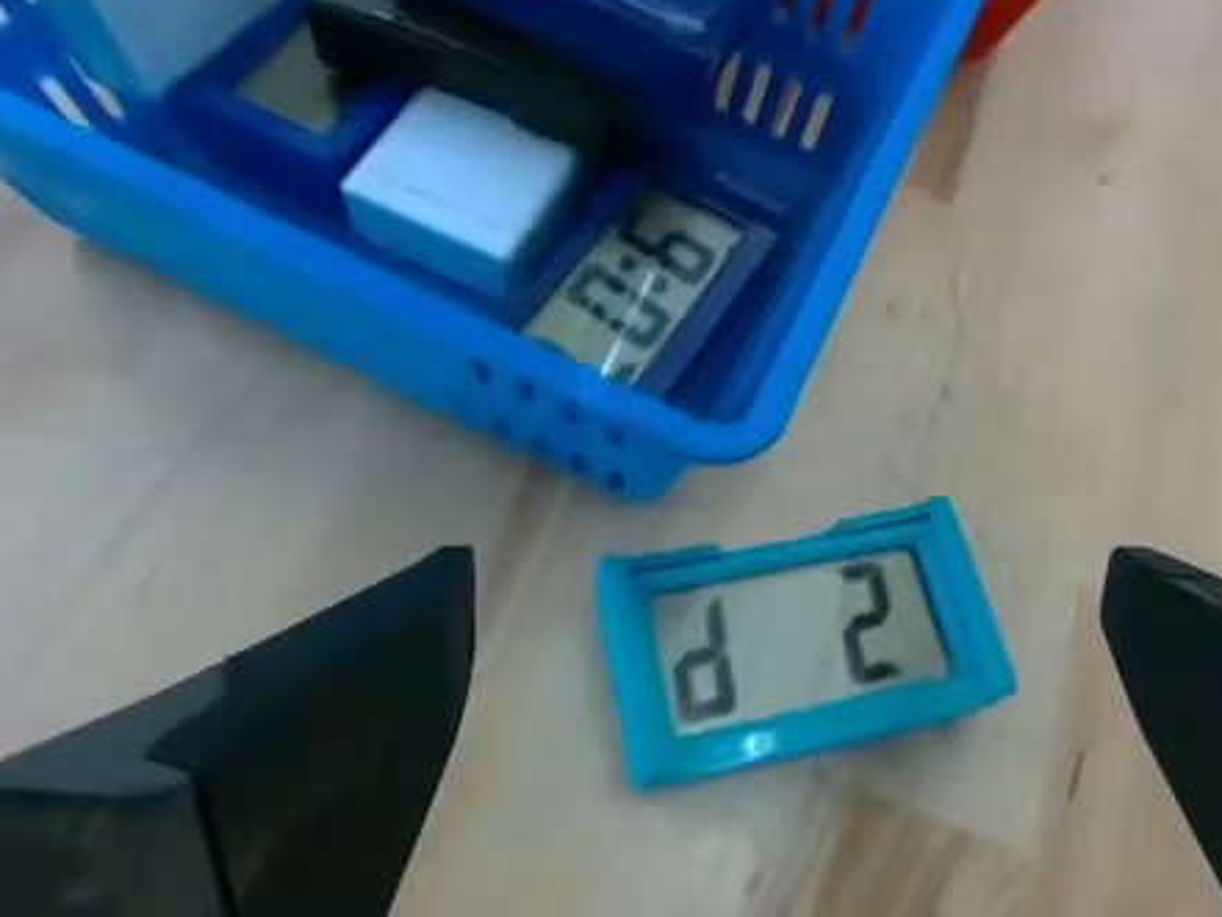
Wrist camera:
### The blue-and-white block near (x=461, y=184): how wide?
About 3.6cm, judging by the image.

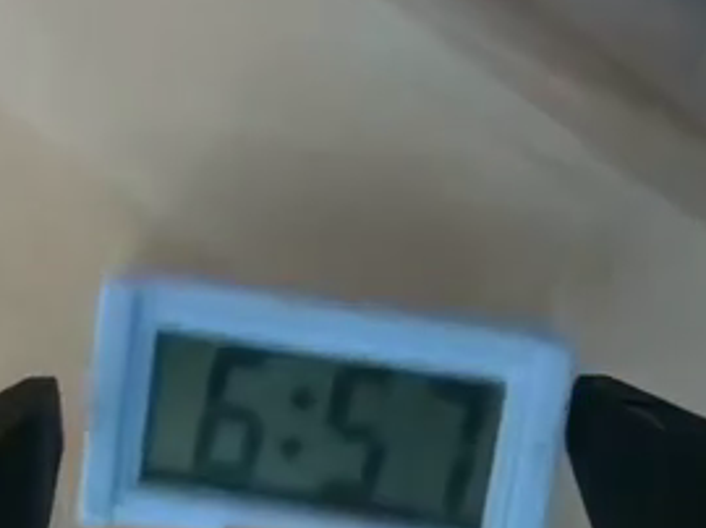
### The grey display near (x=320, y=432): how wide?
About 2.0cm, judging by the image.

